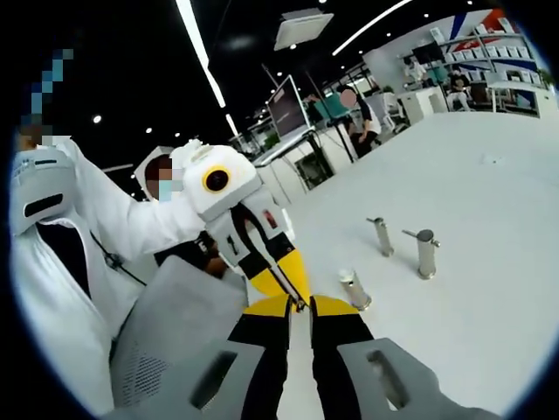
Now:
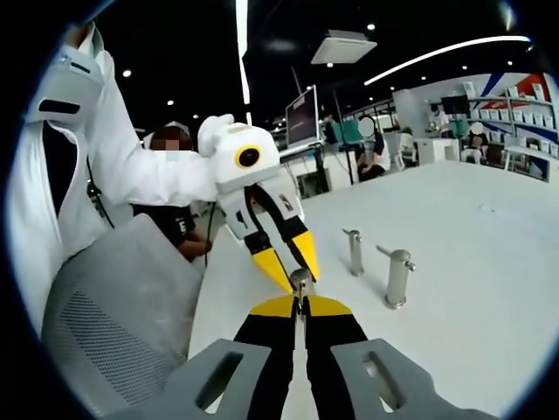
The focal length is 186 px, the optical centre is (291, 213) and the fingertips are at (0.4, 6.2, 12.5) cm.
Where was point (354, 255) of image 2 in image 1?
[382, 239]
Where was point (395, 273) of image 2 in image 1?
[423, 252]
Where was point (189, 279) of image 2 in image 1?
[229, 297]
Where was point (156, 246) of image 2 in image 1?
[189, 279]
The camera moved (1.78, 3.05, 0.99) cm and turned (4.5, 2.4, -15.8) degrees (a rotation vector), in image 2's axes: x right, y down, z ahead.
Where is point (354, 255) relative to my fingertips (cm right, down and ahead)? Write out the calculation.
Same point in image 1: (382, 239)
Lens distortion: too large to triangulate
Estimated depth ≈ 21.7 cm
Right of the camera ≈ 7.7 cm
Down from the camera ≈ 5.2 cm
From the fingertips = (right, down, depth) - fingertips = (7.7, 5.2, 21.7) - (0.4, 6.2, 12.5) = (7.3, -1.0, 9.2) cm
Between the fingers? no
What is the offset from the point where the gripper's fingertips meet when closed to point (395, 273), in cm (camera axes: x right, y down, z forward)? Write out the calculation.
Same point in image 1: (423, 252)
Lens distortion: too large to triangulate
Estimated depth ≈ 14.6 cm
Right of the camera ≈ 9.5 cm
Down from the camera ≈ 5.5 cm
From the fingertips = (right, down, depth) - fingertips = (9.5, 5.5, 14.6) - (0.4, 6.2, 12.5) = (9.1, -0.7, 2.1) cm
Between the fingers? no
